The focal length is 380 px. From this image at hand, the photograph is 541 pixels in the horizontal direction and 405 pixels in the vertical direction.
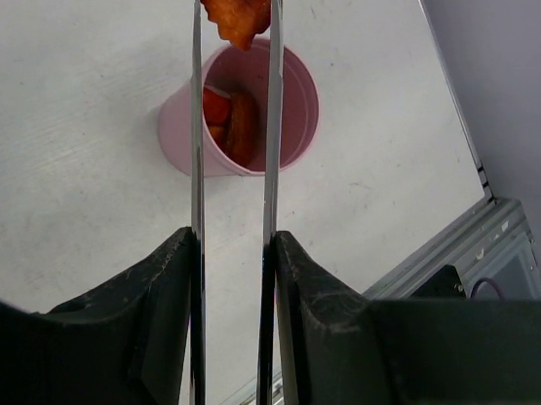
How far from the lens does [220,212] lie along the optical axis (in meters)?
0.44

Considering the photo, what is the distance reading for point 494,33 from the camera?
56.8cm

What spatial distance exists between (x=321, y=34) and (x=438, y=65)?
21.6 cm

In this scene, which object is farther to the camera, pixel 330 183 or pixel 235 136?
pixel 330 183

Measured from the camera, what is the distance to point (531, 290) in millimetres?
721

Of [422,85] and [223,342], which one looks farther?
[422,85]

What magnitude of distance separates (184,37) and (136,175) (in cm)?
16.3

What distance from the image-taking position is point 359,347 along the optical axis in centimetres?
4.5

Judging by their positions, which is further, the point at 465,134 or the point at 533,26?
the point at 465,134

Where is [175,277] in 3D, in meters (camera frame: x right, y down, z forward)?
(-0.028, 0.022, 0.110)

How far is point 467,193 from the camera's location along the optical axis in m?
0.64

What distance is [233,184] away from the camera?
0.45 meters

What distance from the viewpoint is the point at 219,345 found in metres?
0.45

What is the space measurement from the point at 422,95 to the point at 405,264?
0.25m

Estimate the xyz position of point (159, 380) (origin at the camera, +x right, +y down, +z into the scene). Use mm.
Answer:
(-27, 43, 92)

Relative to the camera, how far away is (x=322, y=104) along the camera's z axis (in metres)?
0.50

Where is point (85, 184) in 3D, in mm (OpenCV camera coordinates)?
(-188, -18, 376)

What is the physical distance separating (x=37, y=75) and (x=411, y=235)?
521 millimetres

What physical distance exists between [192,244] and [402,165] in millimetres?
488

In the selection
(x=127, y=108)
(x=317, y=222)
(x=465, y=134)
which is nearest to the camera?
(x=127, y=108)

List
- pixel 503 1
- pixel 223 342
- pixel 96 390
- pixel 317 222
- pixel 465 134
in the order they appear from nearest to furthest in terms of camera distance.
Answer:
pixel 96 390, pixel 223 342, pixel 317 222, pixel 503 1, pixel 465 134

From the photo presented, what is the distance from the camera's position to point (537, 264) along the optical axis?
724 millimetres

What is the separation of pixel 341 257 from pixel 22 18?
45.2 centimetres
